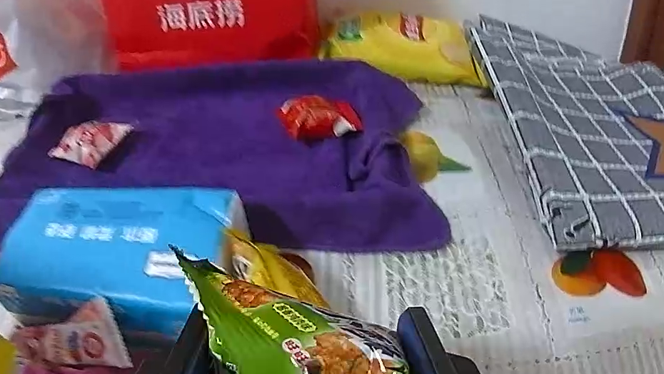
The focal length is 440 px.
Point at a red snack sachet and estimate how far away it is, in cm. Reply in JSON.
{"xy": [306, 116], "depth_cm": 36.2}
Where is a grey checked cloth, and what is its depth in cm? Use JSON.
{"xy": [595, 126], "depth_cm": 35.6}
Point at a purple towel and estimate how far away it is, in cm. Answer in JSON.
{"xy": [207, 126], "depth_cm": 40.5}
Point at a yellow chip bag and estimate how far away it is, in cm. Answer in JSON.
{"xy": [401, 46], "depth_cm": 44.1}
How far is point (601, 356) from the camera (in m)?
0.21
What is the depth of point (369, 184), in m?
0.29
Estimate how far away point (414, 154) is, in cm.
36.1
